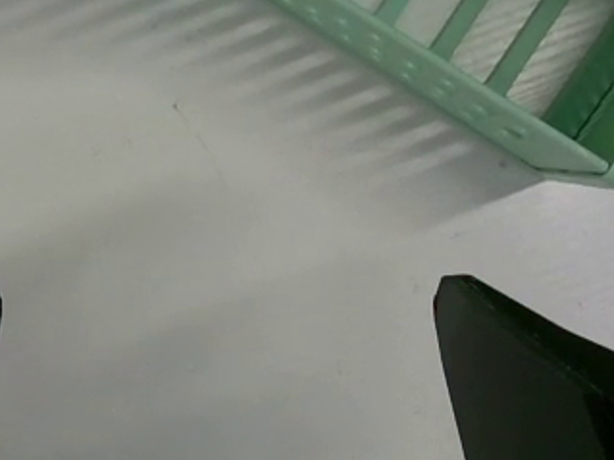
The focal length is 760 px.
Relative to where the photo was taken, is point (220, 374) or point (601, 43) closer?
point (601, 43)

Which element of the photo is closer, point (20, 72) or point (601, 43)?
point (601, 43)

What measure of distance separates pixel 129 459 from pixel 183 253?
8.7 cm

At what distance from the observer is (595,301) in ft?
0.910

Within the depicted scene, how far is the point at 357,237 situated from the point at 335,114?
0.046m

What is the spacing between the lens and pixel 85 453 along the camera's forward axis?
301 mm

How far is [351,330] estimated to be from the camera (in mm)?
286

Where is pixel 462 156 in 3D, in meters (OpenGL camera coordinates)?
(0.056, 0.027, -0.276)

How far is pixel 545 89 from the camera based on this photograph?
270mm

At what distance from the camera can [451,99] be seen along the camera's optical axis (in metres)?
0.239

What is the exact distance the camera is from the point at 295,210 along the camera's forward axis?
284mm

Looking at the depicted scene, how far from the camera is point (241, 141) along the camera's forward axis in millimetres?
283

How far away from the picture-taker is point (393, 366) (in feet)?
0.938

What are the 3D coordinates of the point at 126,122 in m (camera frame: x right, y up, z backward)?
(-0.070, 0.042, -0.287)

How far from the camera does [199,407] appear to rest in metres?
0.295

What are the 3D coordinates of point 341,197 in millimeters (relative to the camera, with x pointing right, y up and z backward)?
(12, 12, -282)

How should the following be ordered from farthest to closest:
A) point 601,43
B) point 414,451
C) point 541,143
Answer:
point 414,451 > point 601,43 > point 541,143

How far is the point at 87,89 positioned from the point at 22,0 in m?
0.045

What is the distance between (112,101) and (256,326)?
4.08 inches

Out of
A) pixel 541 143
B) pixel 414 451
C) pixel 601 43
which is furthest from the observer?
pixel 414 451

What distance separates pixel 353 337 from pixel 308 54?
0.107 meters

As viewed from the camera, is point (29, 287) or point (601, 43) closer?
point (601, 43)

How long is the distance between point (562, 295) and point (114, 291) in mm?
168
